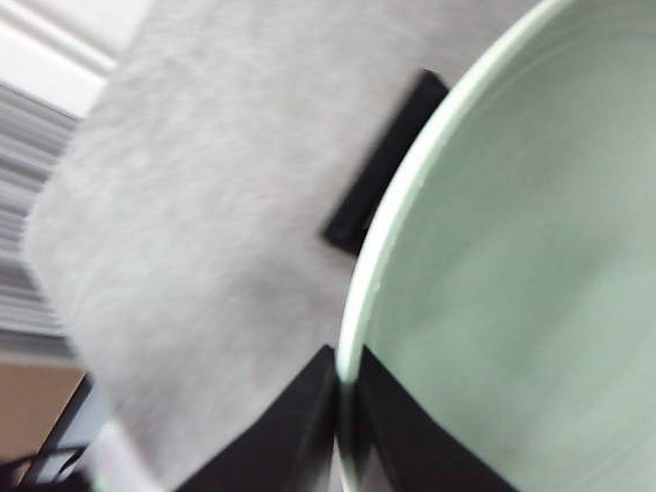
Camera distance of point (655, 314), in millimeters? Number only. 181
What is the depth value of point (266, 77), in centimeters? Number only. 48.6
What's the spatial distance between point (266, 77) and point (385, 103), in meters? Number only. 0.142
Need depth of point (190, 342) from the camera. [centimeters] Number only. 45.9
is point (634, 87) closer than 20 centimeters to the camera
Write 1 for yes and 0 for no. 1
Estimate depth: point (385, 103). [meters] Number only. 0.399
